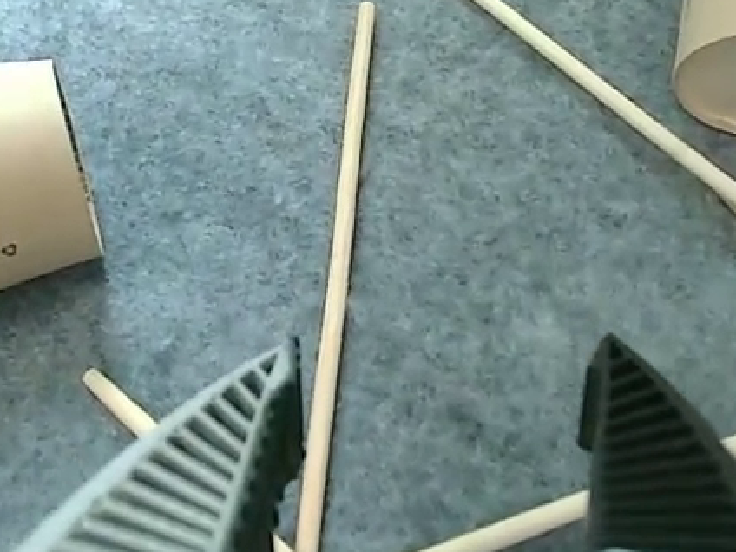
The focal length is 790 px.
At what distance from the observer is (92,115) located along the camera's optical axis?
0.679 ft

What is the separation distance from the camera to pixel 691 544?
0.09 meters

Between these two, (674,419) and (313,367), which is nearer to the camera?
(674,419)

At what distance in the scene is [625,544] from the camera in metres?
0.09

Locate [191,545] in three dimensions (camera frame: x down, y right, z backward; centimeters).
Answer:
(2.9, -1.9, -8.7)

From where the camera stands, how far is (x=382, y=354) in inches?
7.55

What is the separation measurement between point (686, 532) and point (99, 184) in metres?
0.16

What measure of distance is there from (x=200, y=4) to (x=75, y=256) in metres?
0.08

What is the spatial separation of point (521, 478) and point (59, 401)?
10.8 cm

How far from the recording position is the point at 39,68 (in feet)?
0.57

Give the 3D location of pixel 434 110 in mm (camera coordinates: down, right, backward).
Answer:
(-45, 18, -212)

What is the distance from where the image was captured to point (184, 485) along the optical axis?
9.6 centimetres

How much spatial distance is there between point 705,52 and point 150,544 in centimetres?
17.3

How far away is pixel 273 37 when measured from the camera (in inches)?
8.57

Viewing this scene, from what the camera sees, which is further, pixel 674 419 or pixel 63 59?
pixel 63 59

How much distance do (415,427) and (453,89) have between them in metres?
0.09

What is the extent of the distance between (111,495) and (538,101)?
16.1 centimetres

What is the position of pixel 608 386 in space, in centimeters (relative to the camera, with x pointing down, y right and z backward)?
(1.6, 3.5, -11.5)

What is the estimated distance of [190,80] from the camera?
0.21 metres

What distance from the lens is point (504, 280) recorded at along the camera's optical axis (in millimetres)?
198
